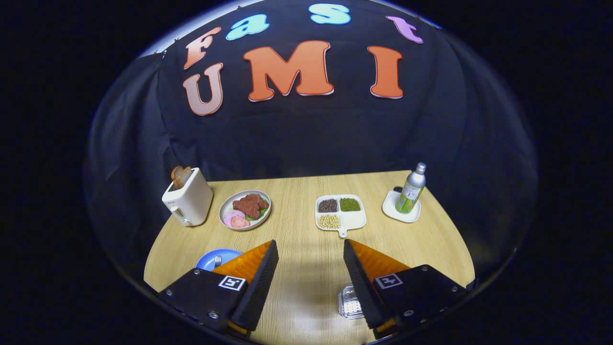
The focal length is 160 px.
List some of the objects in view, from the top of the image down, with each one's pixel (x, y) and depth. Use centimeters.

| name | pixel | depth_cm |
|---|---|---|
| silver green bottle | [415, 183] | 37.9 |
| white toaster | [190, 203] | 41.9 |
| white divided plate | [226, 206] | 53.9 |
| white divided plate | [388, 206] | 48.6 |
| brown meat | [251, 208] | 51.1 |
| white divided plate | [348, 220] | 45.2 |
| blue plate | [206, 262] | 31.4 |

